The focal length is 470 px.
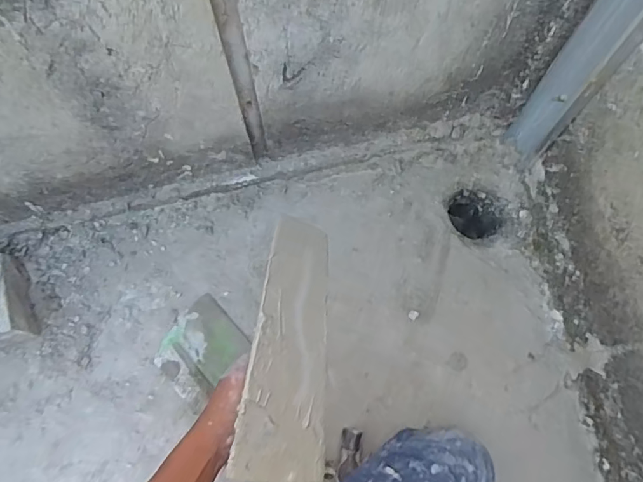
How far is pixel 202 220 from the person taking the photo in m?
0.894

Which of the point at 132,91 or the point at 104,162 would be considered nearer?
the point at 132,91

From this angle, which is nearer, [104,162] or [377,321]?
[104,162]

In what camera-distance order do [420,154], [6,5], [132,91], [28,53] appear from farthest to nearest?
[420,154] > [132,91] > [28,53] > [6,5]

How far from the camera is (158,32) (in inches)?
20.68

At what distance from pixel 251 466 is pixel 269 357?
0.340 ft

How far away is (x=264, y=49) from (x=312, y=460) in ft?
1.615

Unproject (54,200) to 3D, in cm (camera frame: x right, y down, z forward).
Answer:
(-47.3, -7.3, 82.7)

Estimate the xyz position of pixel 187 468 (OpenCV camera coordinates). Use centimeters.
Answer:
(-13.4, 22.5, 48.8)

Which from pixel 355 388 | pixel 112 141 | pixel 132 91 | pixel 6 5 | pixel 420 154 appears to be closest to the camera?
pixel 6 5

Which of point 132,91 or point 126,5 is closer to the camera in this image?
point 126,5

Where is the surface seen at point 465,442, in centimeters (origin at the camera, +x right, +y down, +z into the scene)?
(20.4, 28.3, 68.3)

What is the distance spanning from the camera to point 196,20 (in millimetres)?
517

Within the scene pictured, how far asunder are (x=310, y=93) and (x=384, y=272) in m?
0.352

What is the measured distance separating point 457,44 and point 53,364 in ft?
2.788

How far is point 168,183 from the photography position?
2.790ft

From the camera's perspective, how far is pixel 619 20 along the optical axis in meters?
0.602

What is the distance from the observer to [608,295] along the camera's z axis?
0.738 meters

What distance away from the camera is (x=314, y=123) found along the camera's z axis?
2.580 feet

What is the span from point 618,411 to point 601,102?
47.6 cm

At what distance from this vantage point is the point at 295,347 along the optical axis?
21.26 inches

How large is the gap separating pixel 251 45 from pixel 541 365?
698 mm

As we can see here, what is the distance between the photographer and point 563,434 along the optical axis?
785 millimetres
